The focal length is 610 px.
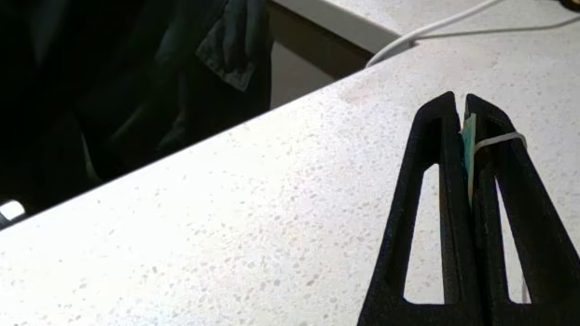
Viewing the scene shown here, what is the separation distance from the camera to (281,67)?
3.123ft

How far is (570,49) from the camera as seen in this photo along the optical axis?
474 millimetres

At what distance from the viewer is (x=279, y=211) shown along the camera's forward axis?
38.6cm

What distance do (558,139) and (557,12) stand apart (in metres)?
0.202

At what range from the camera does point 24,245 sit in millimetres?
412

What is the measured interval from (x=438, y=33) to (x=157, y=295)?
33.8cm

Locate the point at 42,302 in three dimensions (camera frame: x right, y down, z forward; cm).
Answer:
(-13.3, 7.6, 36.8)

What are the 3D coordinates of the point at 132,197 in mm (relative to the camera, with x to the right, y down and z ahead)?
(-101, 23, 430)

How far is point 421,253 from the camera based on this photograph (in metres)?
0.330

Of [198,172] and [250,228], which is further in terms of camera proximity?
[198,172]

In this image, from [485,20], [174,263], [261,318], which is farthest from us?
[485,20]

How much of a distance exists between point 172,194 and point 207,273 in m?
0.085

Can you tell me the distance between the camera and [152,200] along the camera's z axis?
1.388ft

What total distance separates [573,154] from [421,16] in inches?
10.15

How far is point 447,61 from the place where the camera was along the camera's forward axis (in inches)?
19.55

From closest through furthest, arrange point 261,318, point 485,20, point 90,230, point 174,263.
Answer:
point 261,318, point 174,263, point 90,230, point 485,20

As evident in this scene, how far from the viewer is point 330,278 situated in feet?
1.091

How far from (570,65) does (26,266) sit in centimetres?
40.2

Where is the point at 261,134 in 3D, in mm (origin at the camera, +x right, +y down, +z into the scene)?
(-19, -21, 462)

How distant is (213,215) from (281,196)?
0.043 m

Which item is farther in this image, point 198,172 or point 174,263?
point 198,172

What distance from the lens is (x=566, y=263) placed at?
8.4 centimetres
